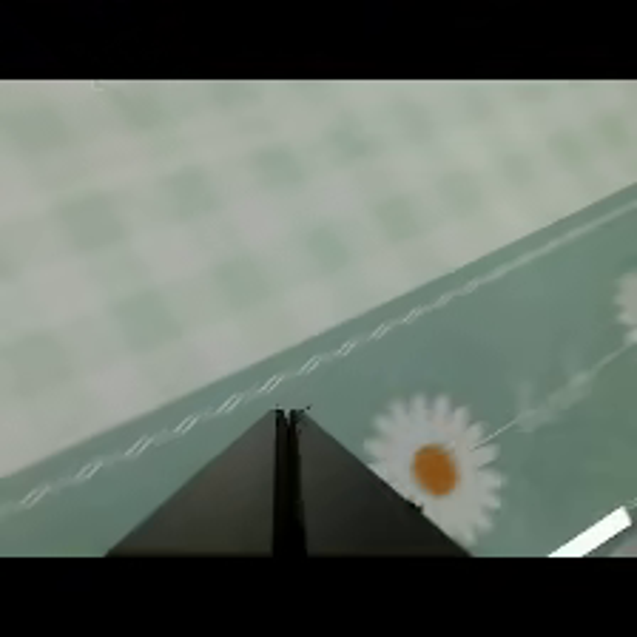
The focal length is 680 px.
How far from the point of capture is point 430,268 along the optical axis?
1.915ft

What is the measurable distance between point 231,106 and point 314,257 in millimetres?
135

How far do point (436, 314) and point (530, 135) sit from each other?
0.729 feet

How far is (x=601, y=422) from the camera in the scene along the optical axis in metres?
0.605

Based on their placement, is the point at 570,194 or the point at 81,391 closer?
the point at 81,391

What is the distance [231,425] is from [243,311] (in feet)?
0.277

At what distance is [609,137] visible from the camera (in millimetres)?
699

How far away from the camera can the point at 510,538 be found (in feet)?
1.742

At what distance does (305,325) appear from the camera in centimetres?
51.7

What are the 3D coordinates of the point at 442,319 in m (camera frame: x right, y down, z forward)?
(0.121, -0.008, 0.571)

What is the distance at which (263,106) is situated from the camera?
0.549 metres

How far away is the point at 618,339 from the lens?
0.646 m

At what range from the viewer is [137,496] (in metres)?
0.432

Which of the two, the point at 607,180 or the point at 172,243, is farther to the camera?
the point at 607,180

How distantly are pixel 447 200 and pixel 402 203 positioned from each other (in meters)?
0.049

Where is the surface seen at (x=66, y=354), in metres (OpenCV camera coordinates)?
(-0.148, 0.016, 0.439)

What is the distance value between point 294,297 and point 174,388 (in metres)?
0.118

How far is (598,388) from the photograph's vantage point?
617 mm

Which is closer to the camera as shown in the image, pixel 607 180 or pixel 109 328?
pixel 109 328

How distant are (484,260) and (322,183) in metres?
0.165

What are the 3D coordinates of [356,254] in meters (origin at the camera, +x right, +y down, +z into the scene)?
(0.049, -0.061, 0.557)
